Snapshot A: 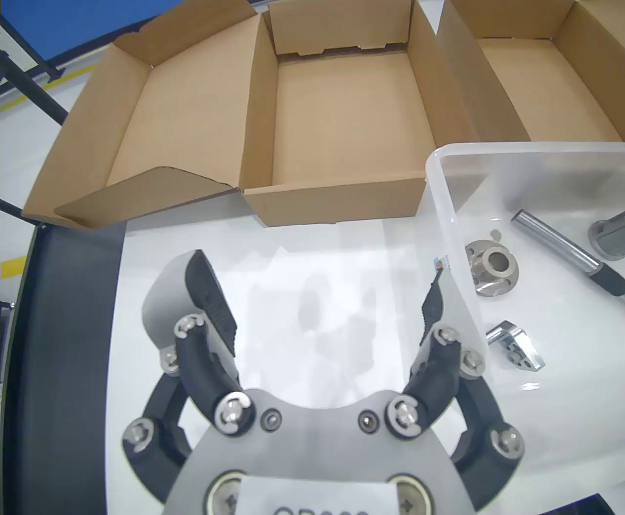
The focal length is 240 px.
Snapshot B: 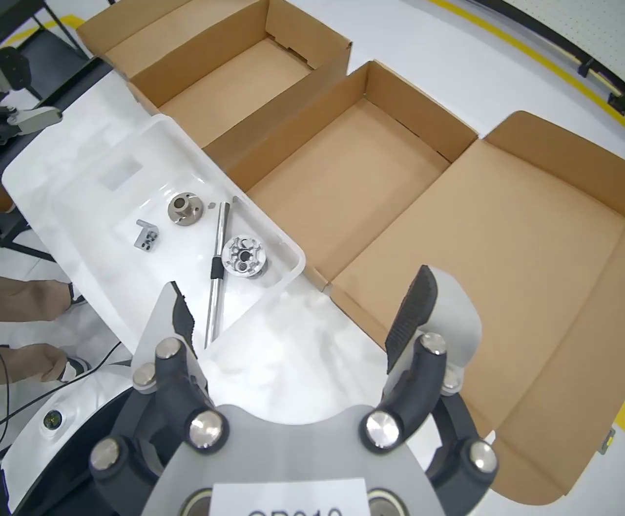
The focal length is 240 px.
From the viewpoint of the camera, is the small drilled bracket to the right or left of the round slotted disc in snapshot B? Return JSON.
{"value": "left"}
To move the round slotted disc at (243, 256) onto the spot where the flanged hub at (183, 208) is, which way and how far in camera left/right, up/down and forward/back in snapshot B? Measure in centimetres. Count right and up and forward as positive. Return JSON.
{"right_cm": -9.5, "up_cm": 7.4, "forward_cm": 1.1}
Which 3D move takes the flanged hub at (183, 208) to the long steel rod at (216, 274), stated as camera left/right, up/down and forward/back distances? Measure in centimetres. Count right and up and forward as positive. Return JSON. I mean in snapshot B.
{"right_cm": 5.6, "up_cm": -10.0, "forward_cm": -1.2}
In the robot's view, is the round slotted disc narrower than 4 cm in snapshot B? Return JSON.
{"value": false}
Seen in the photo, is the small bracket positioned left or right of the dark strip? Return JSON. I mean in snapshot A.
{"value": "right"}
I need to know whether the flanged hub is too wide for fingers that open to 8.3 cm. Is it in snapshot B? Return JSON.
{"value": false}
